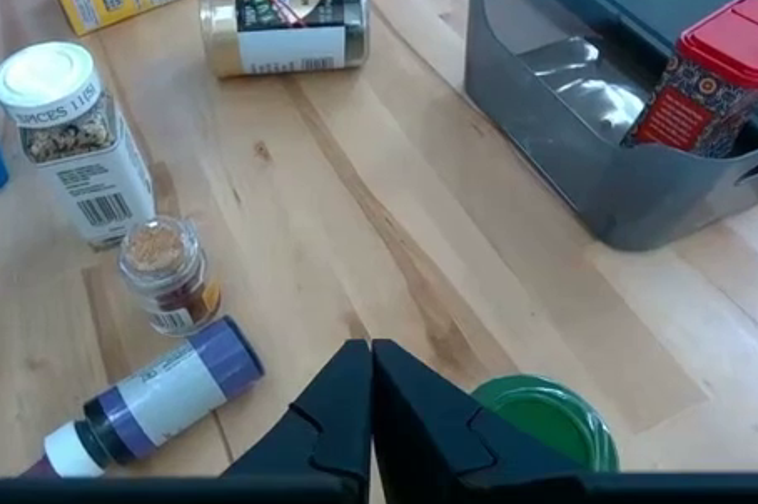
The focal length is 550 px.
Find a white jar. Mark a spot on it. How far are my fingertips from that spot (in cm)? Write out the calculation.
Where the fingertips would meet: at (381, 370), depth ≈ 10.9 cm
White jar: at (75, 137), depth ≈ 25.2 cm
Forward = object depth - fingertip depth = 25.2 - 10.9 = 14.3 cm
Right of the fingertips ≈ -12.8 cm
Down from the fingertips ≈ -8.3 cm
Total distance = sqrt(forward^2 + right^2 + down^2) = sqrt(14.3^2 + (-12.8)^2 + (-8.3)^2) = 20.9 cm
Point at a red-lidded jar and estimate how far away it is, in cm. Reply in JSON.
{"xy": [748, 44], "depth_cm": 26.6}
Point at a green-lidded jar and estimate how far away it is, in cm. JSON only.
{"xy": [543, 409], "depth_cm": 15.2}
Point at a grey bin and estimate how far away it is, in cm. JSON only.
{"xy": [573, 84], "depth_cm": 38.1}
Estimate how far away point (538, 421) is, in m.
0.15
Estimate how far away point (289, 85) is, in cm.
39.2
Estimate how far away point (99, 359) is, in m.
0.28
